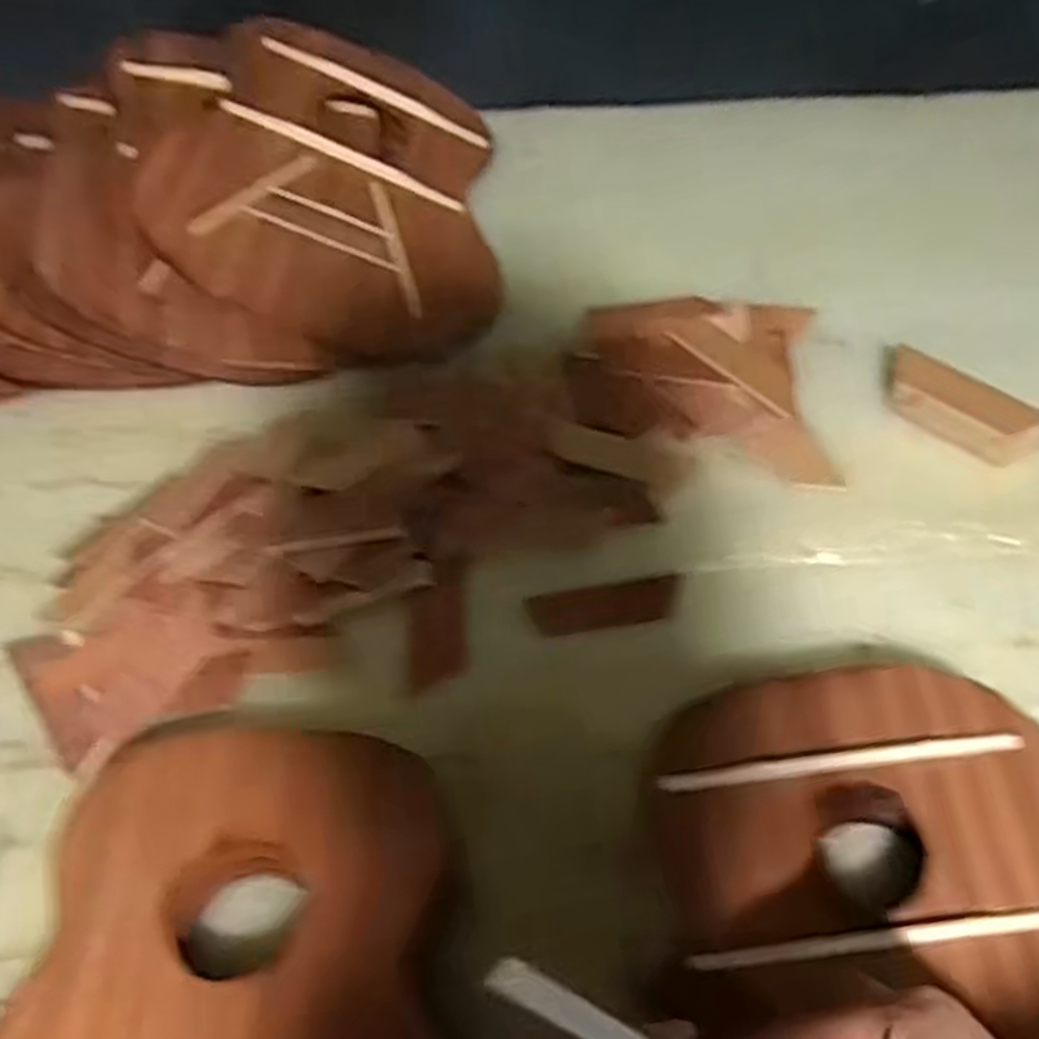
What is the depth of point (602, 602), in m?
0.604
